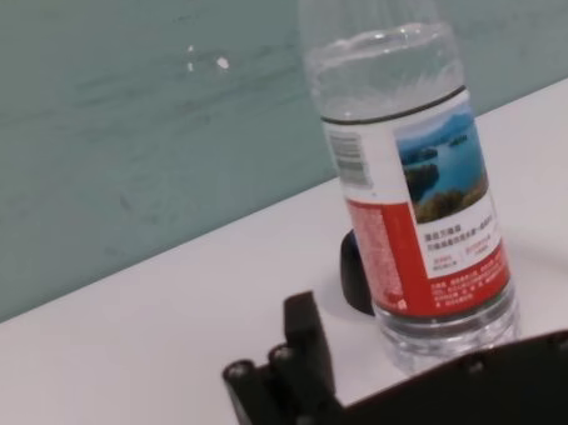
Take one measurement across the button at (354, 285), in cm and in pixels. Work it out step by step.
Actual span ≈ 4.1 cm
Endpoints: (342, 239), (361, 311)
Span in pixels = √((361 − 342)² + (311 − 239)²) = 74 px
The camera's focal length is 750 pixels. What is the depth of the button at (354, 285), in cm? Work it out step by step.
Distance from the camera = focal length × actual span ÷ span in pixels = 750 × 4.1 ÷ 74 = 41.6 cm
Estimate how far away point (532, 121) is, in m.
0.646
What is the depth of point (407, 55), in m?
0.288
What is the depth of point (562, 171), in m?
0.527
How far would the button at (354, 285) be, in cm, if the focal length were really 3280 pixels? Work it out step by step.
Distance from the camera = focal length × actual span ÷ span in pixels = 3280 × 4.1 ÷ 74 = 181.7 cm
